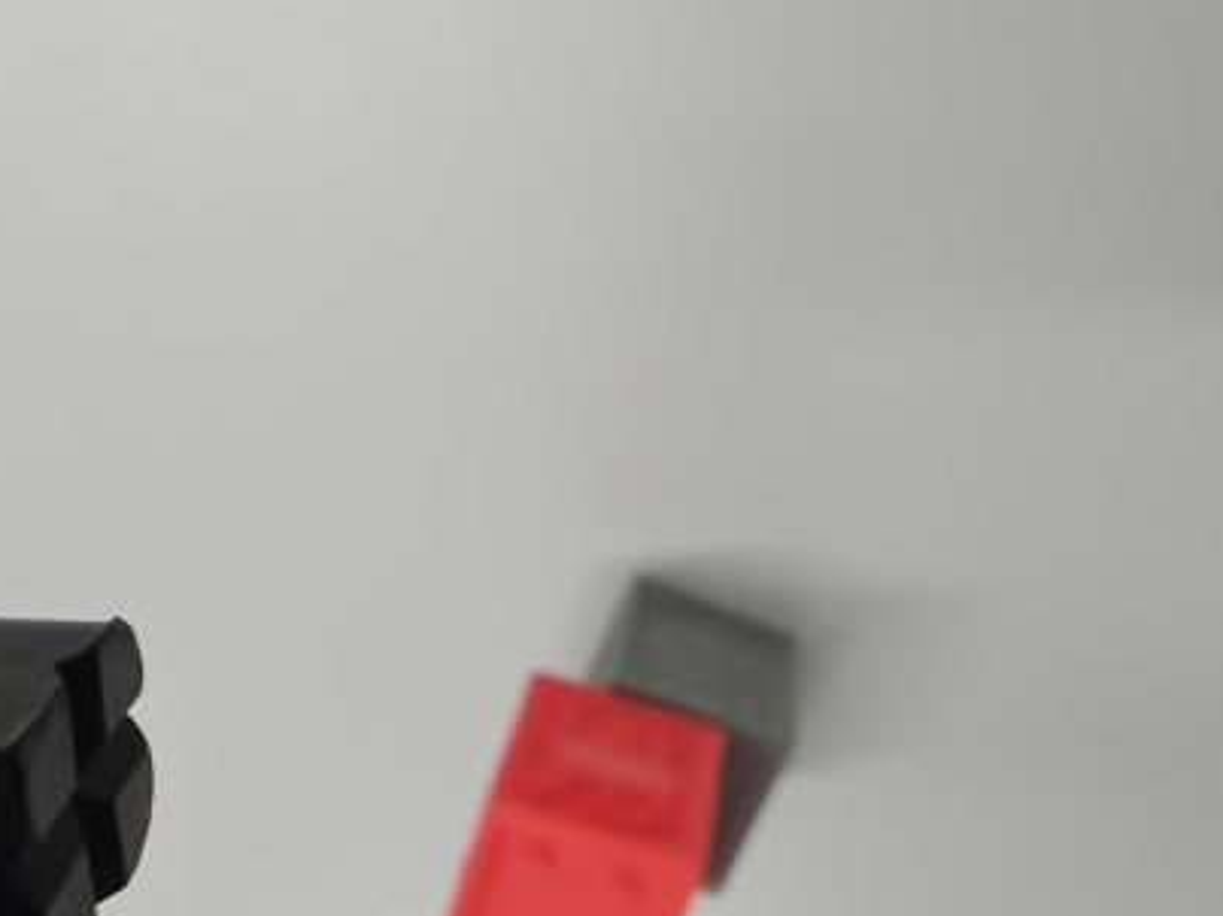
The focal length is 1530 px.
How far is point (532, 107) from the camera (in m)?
0.411
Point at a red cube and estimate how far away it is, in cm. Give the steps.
Position in the image: (587, 865)
Opposite edges: (484, 822), (699, 886)
Apparent span = sqrt((699 - 484)**2 + (886 - 822)**2) = 224 px
Physical span ~ 5.3 cm
Depth = focal length * physical span / apparent span = 1530 * 5.3 / 224 = 36.2 cm
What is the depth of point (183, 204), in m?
0.422
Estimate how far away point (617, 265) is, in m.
0.425
